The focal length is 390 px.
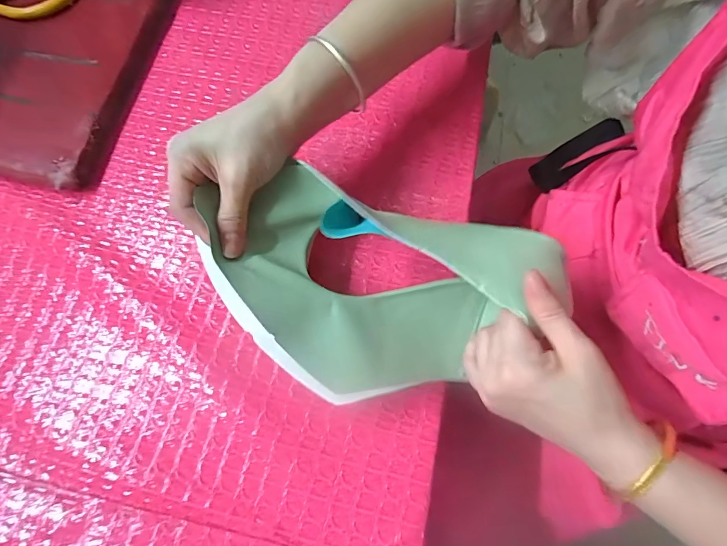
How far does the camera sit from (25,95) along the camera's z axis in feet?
1.181

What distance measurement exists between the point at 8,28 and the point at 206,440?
17.11 inches

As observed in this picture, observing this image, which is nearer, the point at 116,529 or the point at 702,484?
the point at 702,484

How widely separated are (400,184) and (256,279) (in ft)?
0.514

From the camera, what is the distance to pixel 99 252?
1.075 feet

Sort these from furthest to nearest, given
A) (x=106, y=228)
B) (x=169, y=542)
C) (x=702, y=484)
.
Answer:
1. (x=106, y=228)
2. (x=169, y=542)
3. (x=702, y=484)

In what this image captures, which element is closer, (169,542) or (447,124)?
(169,542)

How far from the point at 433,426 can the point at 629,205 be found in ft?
0.799

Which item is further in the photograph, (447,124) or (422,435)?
(447,124)

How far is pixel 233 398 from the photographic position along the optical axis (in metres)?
0.291

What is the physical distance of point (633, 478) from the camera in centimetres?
20.5

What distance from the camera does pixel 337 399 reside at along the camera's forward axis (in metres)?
0.249

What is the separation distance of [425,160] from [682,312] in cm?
21.5

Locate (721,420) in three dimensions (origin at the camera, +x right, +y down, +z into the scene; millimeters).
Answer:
(220, 90, 240)

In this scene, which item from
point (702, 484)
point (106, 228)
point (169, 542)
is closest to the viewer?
point (702, 484)

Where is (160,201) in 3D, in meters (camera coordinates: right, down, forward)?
(-0.178, -0.062, 0.342)

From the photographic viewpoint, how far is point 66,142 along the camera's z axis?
1.131ft

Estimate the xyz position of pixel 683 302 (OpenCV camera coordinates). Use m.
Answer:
(0.192, 0.018, 0.235)

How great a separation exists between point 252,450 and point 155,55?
38.4 cm

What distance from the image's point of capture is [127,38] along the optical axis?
1.253ft

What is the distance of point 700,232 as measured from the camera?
205 millimetres

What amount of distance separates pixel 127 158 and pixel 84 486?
10.62 inches

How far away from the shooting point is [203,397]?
0.293 meters
